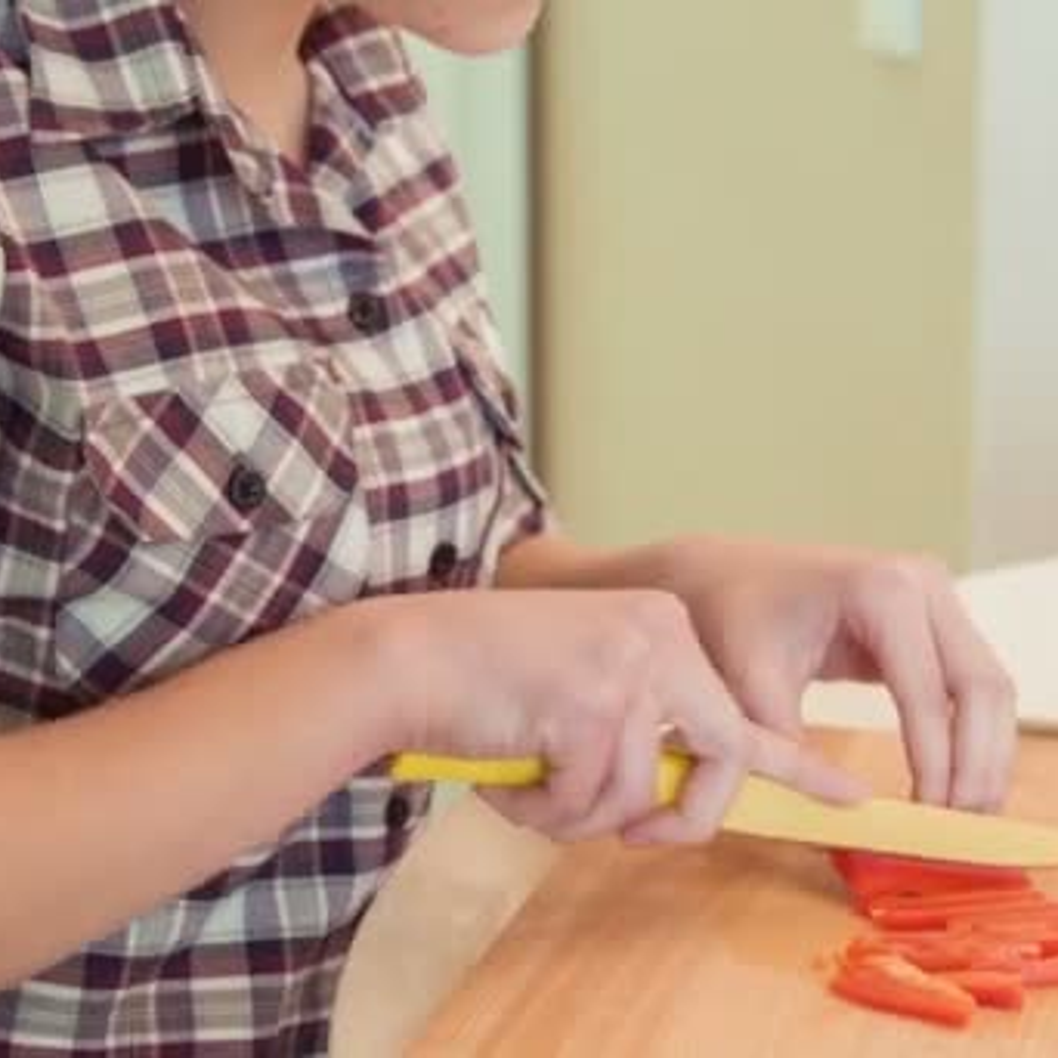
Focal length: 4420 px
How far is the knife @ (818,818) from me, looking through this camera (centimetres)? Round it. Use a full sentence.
Looking through the camera, the knife @ (818,818) is about 166 cm away.
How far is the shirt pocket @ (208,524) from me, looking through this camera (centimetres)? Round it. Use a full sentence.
Looking through the camera, the shirt pocket @ (208,524) is about 161 cm away.
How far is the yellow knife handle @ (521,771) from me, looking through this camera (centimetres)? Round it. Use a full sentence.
Looking through the camera, the yellow knife handle @ (521,771) is about 159 cm away.
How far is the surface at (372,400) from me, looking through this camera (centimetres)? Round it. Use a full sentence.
Looking through the camera, the surface at (372,400) is about 171 cm away.
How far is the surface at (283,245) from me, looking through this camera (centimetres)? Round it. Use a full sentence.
Looking through the camera, the surface at (283,245) is about 168 cm away.
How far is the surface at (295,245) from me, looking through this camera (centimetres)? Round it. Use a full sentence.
Looking through the camera, the surface at (295,245) is about 168 cm away.
